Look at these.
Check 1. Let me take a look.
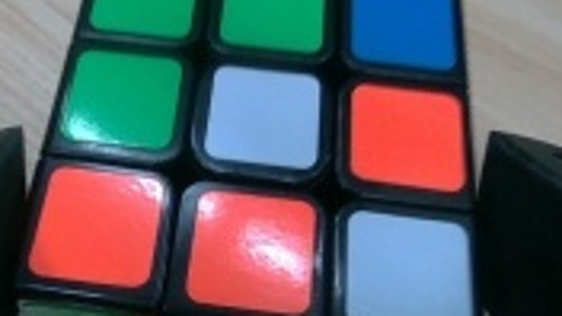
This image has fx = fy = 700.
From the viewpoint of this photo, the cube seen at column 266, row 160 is 8.0 cm away.
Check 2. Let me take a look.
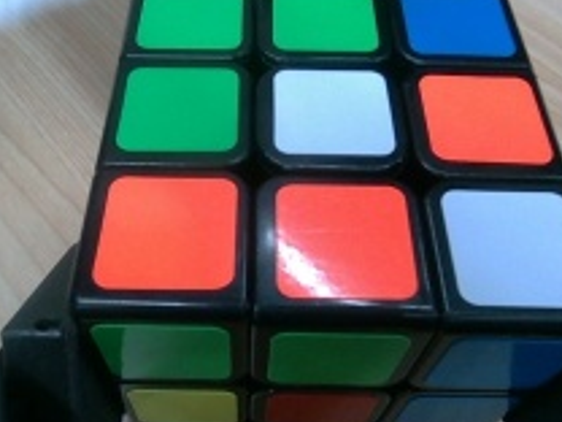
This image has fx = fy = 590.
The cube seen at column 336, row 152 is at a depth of 6.3 cm.
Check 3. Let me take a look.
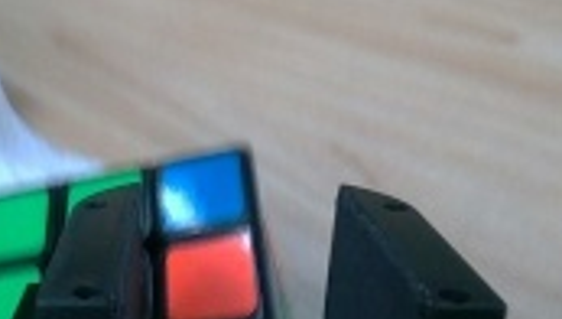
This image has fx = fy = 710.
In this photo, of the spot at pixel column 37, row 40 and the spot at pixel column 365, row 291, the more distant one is the spot at pixel column 37, row 40.
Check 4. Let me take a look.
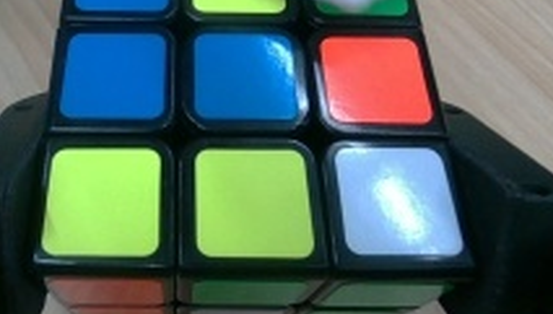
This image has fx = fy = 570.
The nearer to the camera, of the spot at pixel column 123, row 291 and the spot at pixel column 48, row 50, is the spot at pixel column 123, row 291.
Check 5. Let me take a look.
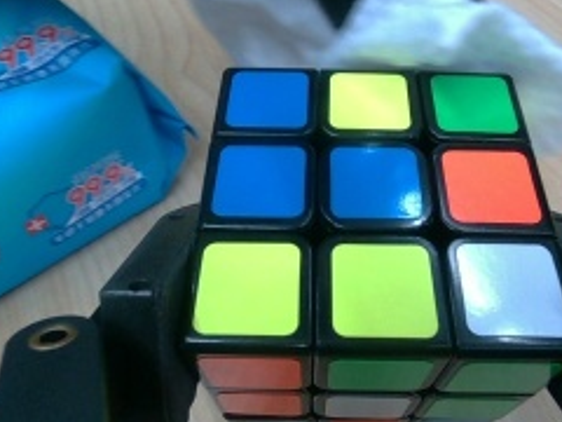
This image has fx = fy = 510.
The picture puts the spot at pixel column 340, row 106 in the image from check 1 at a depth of 8.5 cm.
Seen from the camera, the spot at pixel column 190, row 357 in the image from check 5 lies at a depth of 6.5 cm.
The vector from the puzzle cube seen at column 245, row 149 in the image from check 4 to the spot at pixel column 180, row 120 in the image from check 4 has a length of 0.9 cm.
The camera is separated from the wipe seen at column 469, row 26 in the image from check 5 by 8.9 cm.
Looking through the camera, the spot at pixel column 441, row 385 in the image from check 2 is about 6.5 cm away.
